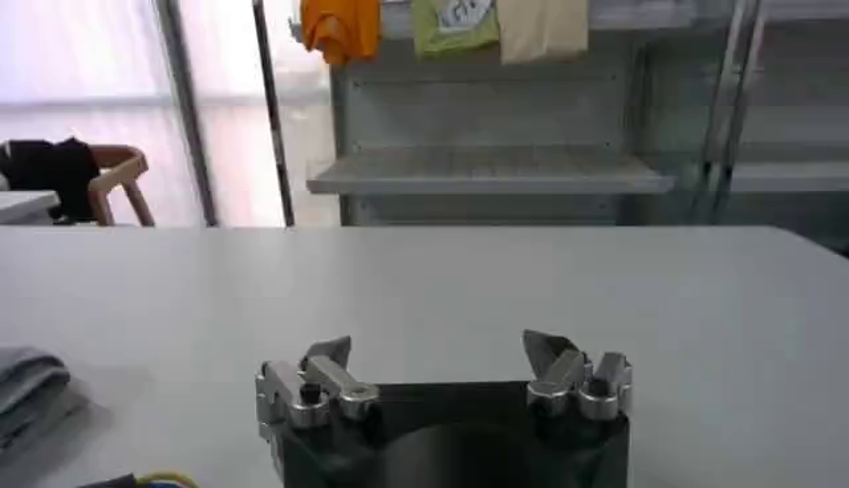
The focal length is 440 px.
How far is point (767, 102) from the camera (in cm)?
123.1
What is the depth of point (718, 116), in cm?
87.1
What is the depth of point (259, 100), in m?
1.670
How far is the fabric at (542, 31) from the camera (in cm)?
93.6
